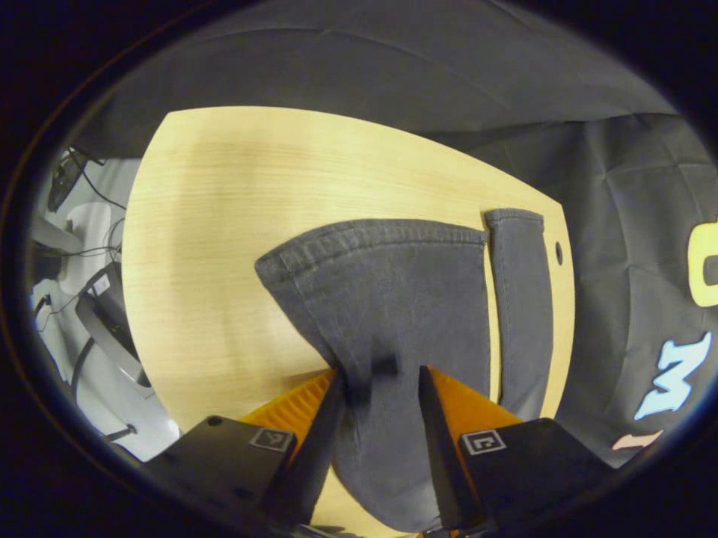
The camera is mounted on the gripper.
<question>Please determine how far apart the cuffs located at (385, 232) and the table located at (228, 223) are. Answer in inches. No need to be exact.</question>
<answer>That's roughly 5 in.</answer>
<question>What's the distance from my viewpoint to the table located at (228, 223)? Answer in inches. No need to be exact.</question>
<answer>The camera is 5 in from the table located at (228, 223).</answer>
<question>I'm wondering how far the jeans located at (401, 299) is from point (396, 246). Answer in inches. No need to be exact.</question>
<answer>roughly 2 in</answer>
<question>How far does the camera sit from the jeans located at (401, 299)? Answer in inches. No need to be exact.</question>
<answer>7 in, roughly.</answer>
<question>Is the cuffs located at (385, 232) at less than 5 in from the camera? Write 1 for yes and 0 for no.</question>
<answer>0</answer>
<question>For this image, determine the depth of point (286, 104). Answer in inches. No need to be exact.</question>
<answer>Its depth is about 21 in.</answer>
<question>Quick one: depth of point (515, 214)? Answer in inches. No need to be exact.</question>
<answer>Depth: 12 in.</answer>
